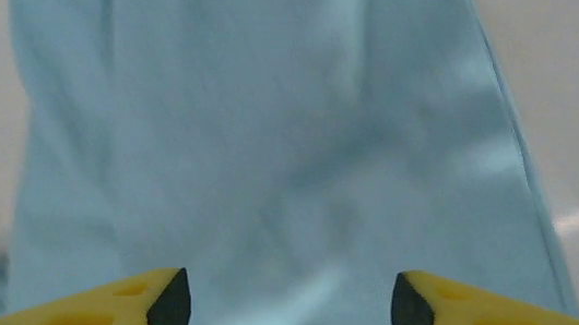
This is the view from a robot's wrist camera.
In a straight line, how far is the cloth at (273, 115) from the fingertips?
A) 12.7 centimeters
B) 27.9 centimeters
A) 12.7 centimeters
